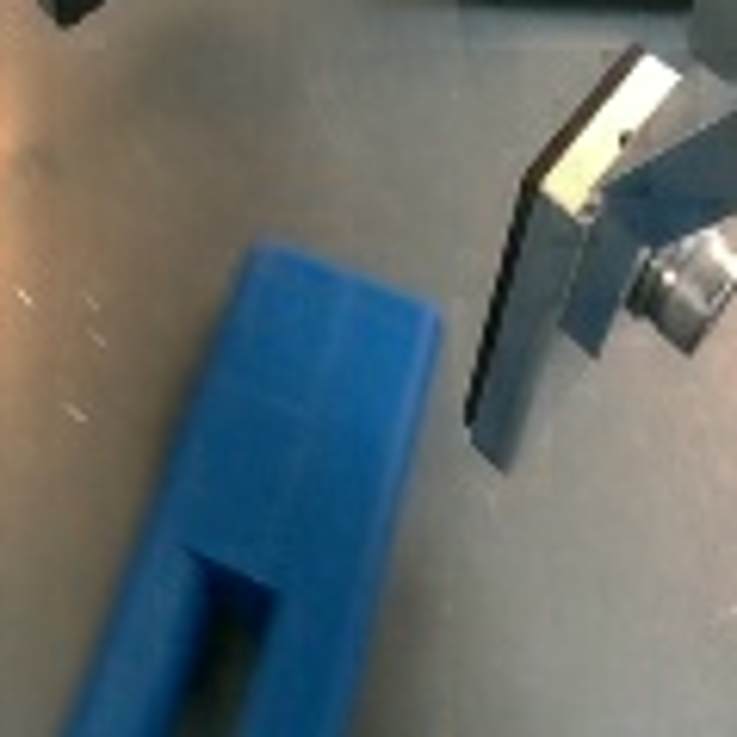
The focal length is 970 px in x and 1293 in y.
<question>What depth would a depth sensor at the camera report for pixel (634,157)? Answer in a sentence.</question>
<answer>It's 0.11 metres away.</answer>
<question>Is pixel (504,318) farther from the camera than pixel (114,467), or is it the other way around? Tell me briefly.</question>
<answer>Pixel (114,467), by depth.</answer>
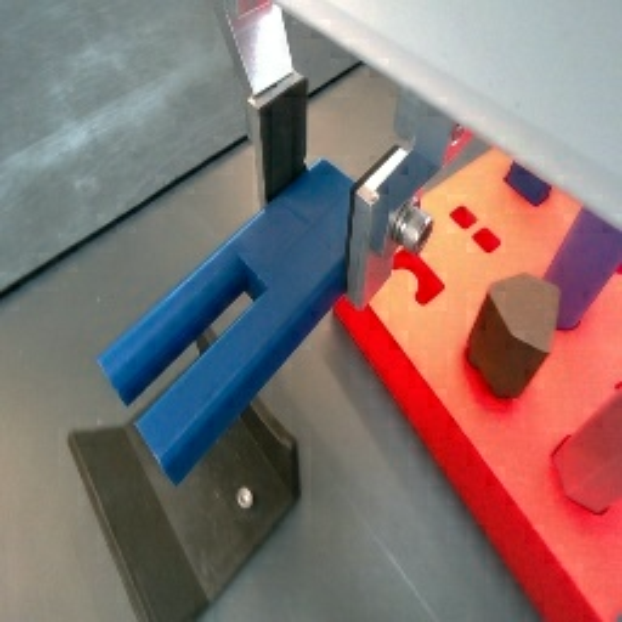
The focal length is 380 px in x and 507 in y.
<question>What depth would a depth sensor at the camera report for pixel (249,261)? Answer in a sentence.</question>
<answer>It's 0.14 metres away.</answer>
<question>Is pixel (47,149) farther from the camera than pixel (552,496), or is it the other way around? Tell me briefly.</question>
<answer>Pixel (47,149), by depth.</answer>
